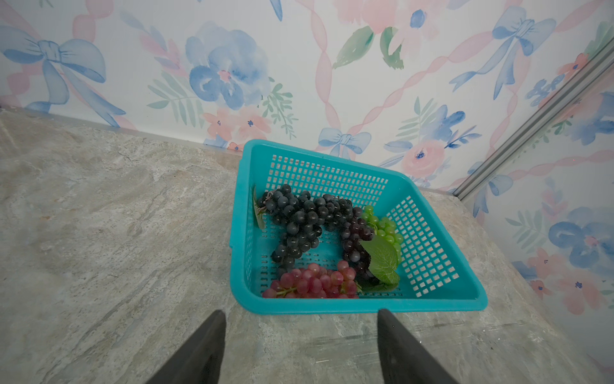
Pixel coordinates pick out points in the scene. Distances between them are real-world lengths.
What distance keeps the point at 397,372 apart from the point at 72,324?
316mm

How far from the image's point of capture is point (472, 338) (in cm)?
37.2

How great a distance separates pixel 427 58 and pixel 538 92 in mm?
347

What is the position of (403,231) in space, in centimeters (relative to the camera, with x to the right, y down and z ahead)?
(20.1, 6.7, 43.0)

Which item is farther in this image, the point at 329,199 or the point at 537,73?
the point at 537,73

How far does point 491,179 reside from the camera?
687 mm

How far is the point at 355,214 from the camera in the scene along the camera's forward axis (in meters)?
0.42

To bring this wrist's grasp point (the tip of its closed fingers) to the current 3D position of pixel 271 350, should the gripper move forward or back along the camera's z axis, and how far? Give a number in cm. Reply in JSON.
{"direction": "forward", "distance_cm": 16.9}

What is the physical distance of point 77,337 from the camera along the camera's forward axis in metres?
0.22

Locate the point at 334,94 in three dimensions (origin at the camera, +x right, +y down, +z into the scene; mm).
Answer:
(69, -208, 473)

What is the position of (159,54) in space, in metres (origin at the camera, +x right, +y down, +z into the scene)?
(-0.254, -0.234, 0.380)

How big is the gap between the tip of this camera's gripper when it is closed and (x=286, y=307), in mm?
116

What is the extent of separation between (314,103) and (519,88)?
0.51 meters

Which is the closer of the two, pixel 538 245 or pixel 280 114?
pixel 280 114

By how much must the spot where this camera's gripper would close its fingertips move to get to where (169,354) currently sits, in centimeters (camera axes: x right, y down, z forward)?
(-14.3, 11.0, 13.6)

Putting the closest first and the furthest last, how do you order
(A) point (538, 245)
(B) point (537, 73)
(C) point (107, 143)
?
(C) point (107, 143) < (B) point (537, 73) < (A) point (538, 245)

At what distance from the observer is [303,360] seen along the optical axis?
0.27 meters

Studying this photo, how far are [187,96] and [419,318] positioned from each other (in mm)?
576

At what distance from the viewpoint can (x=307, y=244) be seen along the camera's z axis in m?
0.34

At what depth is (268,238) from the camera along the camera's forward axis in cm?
36.2

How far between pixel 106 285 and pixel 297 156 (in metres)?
0.31

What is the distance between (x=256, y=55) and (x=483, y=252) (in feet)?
2.26

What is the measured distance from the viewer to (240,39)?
384 mm

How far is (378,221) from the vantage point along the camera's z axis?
44.0cm

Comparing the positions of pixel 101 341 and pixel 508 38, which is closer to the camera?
pixel 101 341

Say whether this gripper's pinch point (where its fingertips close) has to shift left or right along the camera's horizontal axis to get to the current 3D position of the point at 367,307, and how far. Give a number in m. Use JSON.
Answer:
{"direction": "right", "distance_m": 0.068}

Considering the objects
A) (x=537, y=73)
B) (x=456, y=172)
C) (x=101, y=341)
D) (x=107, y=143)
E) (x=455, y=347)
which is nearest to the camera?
(x=101, y=341)
